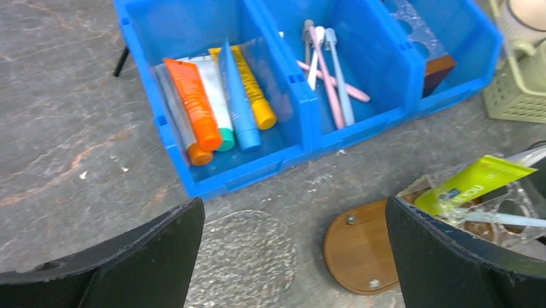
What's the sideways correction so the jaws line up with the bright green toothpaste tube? right by 175mm
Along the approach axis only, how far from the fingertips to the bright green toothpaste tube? roughly 91mm
